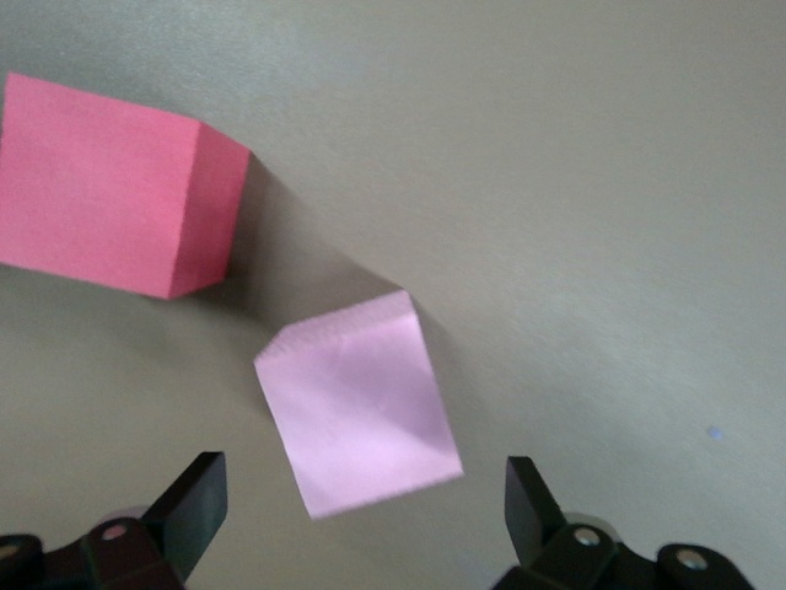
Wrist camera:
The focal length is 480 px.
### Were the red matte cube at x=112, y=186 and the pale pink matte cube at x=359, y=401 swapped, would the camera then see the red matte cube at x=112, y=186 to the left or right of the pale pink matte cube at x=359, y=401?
right

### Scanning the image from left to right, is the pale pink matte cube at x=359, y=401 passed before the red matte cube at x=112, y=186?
no

